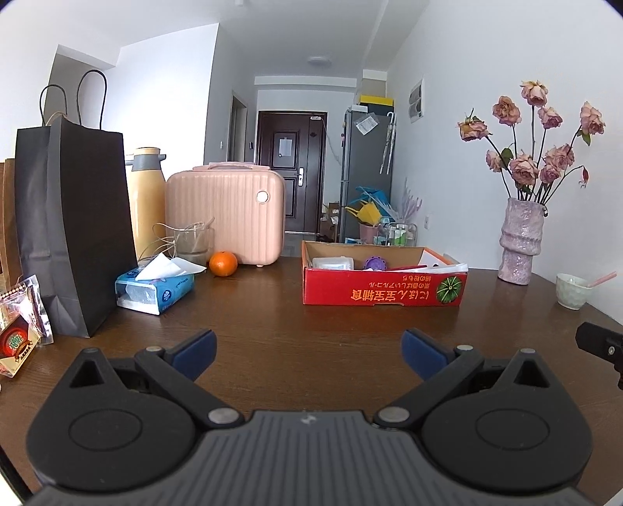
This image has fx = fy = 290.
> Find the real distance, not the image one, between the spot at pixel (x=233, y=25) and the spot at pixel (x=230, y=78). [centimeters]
Around 76cm.
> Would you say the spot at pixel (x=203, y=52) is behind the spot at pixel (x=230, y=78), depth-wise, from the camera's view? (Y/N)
N.
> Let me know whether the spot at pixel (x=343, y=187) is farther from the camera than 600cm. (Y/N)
N.
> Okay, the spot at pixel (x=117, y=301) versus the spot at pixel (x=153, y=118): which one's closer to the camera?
The spot at pixel (x=117, y=301).
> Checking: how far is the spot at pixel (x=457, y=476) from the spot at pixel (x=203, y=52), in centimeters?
Around 336cm.
